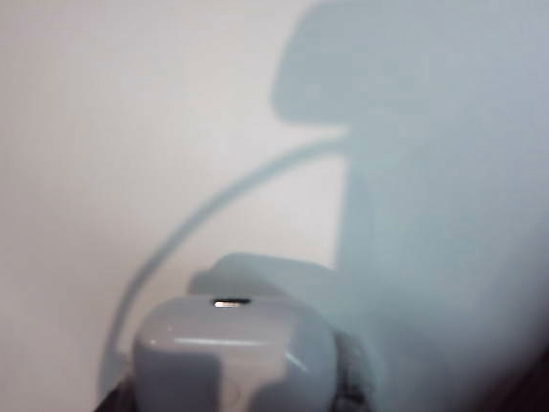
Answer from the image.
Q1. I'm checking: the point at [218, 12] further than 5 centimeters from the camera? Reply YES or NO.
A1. YES

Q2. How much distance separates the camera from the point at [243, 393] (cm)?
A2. ~8.4 centimeters

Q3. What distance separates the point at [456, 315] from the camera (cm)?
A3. ~9.6 centimeters

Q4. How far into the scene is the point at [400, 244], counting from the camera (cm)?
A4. ~10.1 centimeters

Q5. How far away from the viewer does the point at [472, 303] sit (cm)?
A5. ~9.5 centimeters

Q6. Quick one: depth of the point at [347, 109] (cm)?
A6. ~10.6 centimeters

